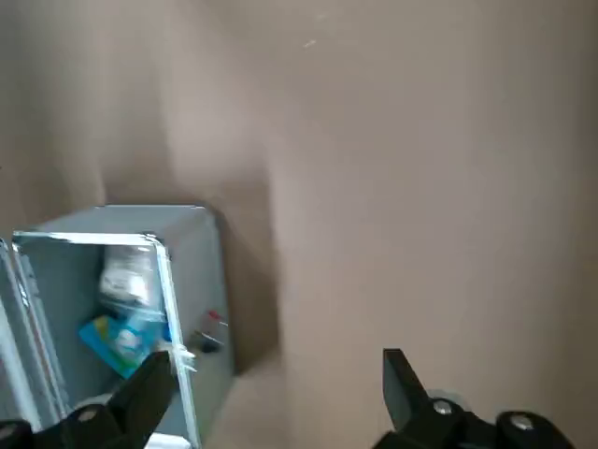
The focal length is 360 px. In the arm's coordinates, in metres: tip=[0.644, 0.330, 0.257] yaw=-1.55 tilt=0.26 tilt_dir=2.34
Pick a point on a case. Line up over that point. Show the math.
Case: pixel (50, 298)
Where the gripper would land: (336, 210)
Error right in the picture: about -0.289 m
Error up in the picture: about -0.080 m
Picture right, in the arm's axes = (cos(yaw), sin(yaw)) = (cos(-1.55), sin(-1.55)) = (0.021, -1.000)
Picture up, in the arm's axes = (-sin(yaw), cos(yaw)) = (1.000, 0.021)
Move = error right * picture right + error up * picture up = -0.289 * (0.021, -1.000) + (-0.080) * (1.000, 0.021) = (-0.086, 0.287) m
Target = tip + move = (0.644, 0.330) + (-0.086, 0.287) = (0.558, 0.617) m
Distance to move = sqrt((-0.086)^2 + 0.287^2) = 0.300 m
Lined up before moving (within 0.02 m)? 0.300 >= 0.02, so no
